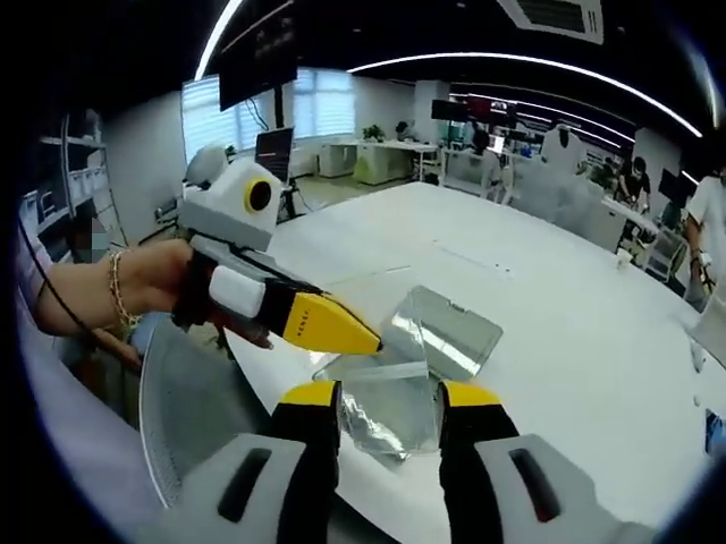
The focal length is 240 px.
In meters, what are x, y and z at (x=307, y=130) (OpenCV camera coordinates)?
(-1.491, -2.980, 4.049)

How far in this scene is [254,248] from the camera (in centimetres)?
17.6

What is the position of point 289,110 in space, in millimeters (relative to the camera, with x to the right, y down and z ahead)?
(-1788, -3263, 3592)

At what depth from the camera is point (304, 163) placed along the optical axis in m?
4.386

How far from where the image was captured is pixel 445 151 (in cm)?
189.5

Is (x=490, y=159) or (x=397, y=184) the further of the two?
(x=397, y=184)

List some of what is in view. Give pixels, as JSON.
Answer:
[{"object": "bracelet", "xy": [116, 288]}, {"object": "plastic bag", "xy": [390, 385]}]

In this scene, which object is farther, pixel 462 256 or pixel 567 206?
pixel 567 206

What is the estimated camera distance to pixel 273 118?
3.388m

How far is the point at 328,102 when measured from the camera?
3.975 meters

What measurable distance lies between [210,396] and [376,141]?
176.43 inches

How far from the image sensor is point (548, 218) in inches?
40.54

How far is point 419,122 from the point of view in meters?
5.047

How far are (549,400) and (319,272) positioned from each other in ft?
1.813

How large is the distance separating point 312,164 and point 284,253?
4.646m

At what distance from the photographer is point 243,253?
156 mm

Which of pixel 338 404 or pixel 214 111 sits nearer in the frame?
pixel 338 404

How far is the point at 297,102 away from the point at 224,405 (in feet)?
16.893
